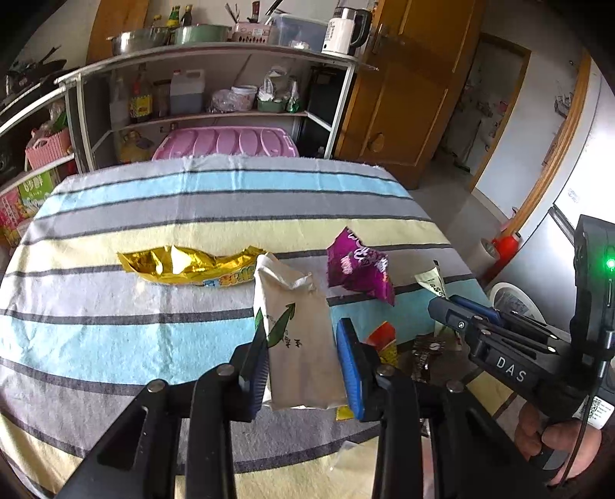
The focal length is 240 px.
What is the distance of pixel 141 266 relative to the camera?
139 mm

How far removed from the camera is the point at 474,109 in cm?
210.4

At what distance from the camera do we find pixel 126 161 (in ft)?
2.677

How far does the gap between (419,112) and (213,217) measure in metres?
1.376

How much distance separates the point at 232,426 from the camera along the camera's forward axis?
0.352ft

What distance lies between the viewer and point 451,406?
0.051 metres

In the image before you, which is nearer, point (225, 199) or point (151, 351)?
point (151, 351)

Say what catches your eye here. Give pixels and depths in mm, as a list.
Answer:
- white bag [298,338]: 108 mm
- purple packet [359,269]: 164 mm
- gold wrapper [184,265]: 148 mm
- cloth [192,215]: 213 mm

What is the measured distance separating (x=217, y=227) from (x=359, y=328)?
6.00 inches

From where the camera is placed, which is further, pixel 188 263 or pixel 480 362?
pixel 188 263

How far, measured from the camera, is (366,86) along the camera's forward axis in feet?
2.750

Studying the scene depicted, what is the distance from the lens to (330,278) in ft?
0.529

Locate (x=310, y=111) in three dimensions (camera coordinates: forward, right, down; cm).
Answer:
(102.5, 3.4, -77.5)

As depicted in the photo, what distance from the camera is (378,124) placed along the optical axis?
1030 mm

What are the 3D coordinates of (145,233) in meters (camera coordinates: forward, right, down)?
(0.186, -0.149, -0.029)

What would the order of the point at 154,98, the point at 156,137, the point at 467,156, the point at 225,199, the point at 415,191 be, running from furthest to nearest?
the point at 467,156 > the point at 415,191 > the point at 156,137 > the point at 154,98 > the point at 225,199

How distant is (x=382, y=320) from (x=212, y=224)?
0.566ft

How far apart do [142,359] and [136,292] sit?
55 millimetres
